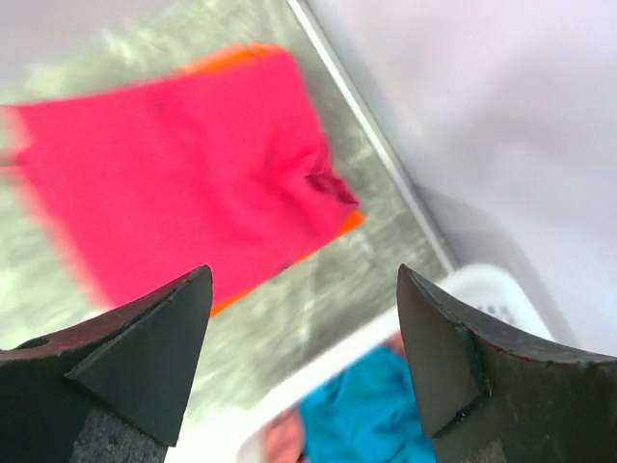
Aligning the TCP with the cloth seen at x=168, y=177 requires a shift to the left.
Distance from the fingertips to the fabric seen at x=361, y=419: 8.7 inches.
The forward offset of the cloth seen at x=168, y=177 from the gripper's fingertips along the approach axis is 5.6 inches.
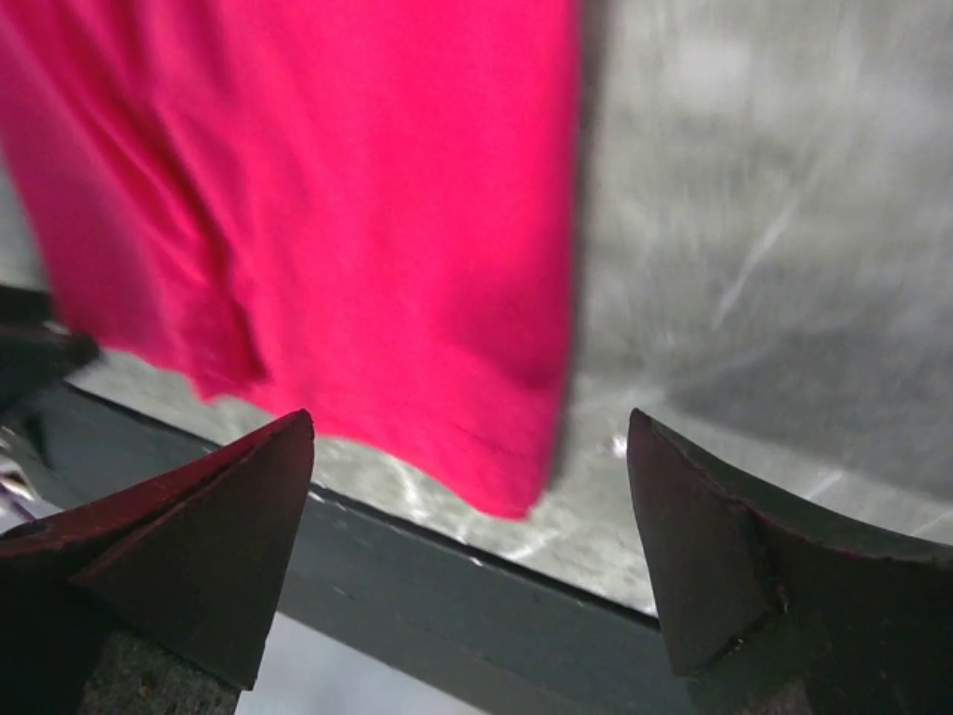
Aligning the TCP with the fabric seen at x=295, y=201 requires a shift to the left.
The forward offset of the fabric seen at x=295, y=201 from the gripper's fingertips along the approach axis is 2.5 inches.
